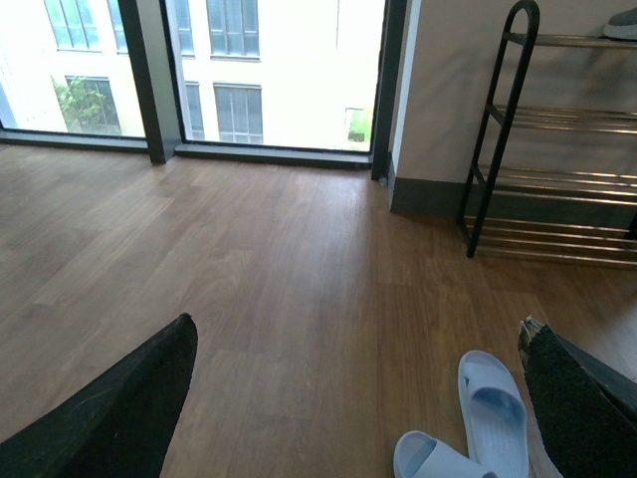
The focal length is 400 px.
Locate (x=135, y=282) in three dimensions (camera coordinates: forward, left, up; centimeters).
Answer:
(94.0, 43.3, -9.1)

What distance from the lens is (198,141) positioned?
179.1cm

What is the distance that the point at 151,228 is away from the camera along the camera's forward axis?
1153 millimetres

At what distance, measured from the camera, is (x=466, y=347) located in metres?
0.78

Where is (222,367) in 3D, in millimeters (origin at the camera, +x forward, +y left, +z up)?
(729, 176, -228)

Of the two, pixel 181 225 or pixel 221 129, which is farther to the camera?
pixel 221 129

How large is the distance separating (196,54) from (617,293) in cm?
166.4

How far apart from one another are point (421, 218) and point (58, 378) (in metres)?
0.99

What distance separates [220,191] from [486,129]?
2.836ft

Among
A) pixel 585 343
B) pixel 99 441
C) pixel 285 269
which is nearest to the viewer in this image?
pixel 99 441

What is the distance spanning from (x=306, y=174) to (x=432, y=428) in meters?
1.05

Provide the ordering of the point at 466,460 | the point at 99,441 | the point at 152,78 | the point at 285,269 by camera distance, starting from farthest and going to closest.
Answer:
the point at 152,78 > the point at 285,269 > the point at 466,460 > the point at 99,441

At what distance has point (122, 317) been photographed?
83.8 centimetres

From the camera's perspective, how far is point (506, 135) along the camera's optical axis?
905 millimetres

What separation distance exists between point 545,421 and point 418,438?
595 mm

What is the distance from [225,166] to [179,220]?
1.438 ft

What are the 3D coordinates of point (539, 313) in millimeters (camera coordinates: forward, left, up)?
(860, -485, -151)

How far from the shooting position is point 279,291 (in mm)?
914

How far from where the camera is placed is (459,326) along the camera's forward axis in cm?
82.5

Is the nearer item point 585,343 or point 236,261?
point 585,343

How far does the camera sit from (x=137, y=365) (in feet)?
0.25

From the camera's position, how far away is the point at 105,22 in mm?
1595

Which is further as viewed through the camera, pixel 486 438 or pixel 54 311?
pixel 54 311
